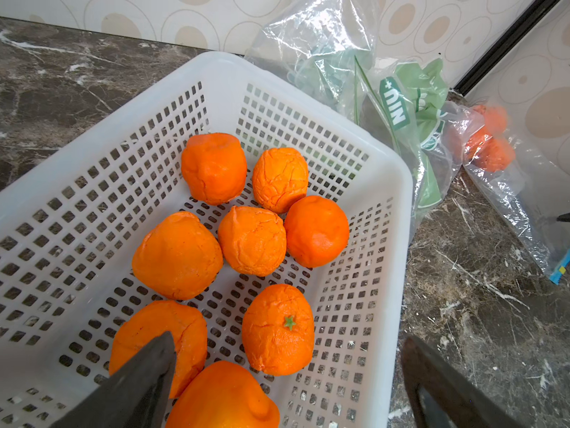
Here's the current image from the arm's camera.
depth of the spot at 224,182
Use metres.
0.244

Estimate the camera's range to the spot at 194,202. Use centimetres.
28.9

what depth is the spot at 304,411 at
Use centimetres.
18.9

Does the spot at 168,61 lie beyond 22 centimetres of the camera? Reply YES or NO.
YES

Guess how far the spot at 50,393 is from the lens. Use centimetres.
17.4

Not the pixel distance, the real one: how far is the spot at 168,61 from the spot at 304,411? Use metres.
0.472

